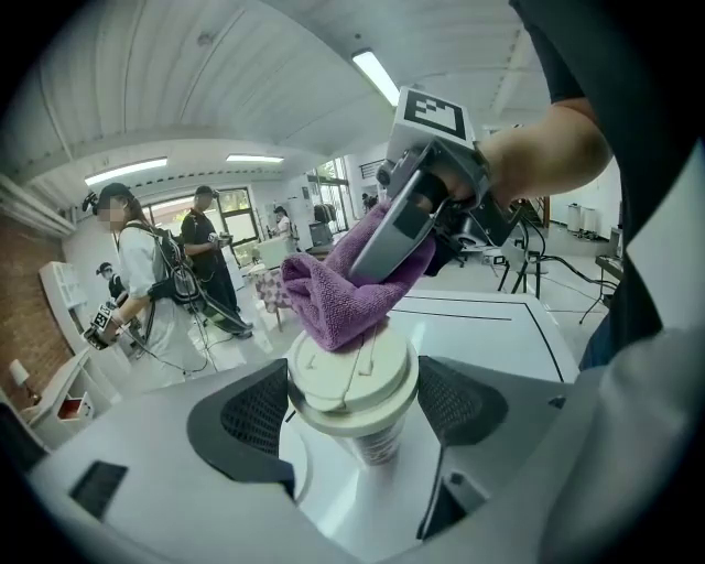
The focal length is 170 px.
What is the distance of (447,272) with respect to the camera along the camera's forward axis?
2.68 metres

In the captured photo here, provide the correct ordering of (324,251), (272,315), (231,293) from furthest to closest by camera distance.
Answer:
(324,251)
(272,315)
(231,293)

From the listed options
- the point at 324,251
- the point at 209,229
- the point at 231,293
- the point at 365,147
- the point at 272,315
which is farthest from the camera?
the point at 324,251

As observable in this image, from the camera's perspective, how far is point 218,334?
79.40 inches

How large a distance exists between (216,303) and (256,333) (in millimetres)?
621

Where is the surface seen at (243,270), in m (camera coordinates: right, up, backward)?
(-3.042, 0.325, -4.137)

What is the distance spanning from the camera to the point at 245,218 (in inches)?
168.91

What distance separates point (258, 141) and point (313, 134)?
121.6 centimetres

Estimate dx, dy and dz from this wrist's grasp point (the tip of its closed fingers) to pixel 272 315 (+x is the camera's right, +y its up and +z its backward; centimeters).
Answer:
(-120.2, -44.0, -218.0)

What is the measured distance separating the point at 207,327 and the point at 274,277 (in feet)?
6.56

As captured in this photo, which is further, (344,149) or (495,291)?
(344,149)

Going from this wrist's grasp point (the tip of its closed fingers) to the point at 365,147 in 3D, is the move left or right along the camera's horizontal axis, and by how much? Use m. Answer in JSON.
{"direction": "right", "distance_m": 0.277}

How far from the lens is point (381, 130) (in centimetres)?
309.5

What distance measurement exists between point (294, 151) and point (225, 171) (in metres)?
2.01

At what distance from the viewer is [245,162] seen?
3249 mm

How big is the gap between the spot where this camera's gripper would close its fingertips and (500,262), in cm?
372.9

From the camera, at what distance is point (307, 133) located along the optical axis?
2.74 metres

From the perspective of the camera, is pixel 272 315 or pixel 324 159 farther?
pixel 324 159

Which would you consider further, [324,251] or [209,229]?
[324,251]

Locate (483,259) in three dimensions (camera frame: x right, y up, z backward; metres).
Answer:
(2.601, 0.459, -2.860)

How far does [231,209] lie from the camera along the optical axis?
3.90 meters

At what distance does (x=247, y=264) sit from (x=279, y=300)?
149.45 inches

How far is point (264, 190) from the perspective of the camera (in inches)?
173.61

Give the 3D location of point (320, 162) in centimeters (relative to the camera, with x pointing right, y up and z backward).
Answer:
(-98.4, 349.2, -420.3)

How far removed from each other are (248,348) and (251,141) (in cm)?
338.9

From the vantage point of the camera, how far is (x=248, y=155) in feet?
7.75

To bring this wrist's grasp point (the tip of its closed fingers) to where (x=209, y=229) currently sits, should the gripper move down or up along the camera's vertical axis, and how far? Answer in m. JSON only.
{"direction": "up", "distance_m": 0.633}
